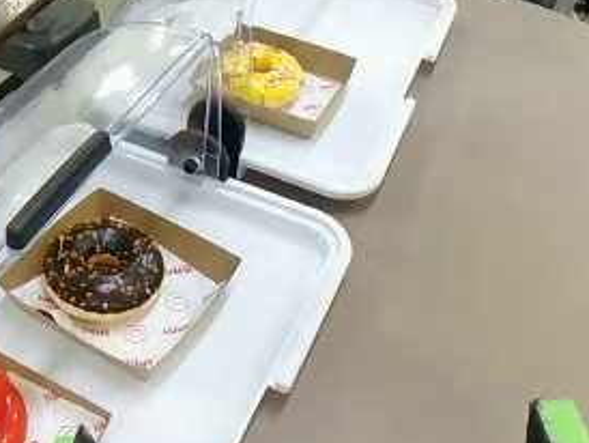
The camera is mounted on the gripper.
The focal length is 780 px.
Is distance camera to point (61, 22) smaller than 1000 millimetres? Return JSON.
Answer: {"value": false}
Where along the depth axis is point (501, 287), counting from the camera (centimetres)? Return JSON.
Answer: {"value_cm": 67.2}
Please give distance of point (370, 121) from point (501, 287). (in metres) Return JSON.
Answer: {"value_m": 0.228}
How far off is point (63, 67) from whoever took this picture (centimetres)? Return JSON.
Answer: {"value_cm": 50.4}
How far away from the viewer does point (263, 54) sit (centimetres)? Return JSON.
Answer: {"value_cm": 80.0}
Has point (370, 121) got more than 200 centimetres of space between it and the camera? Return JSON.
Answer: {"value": false}
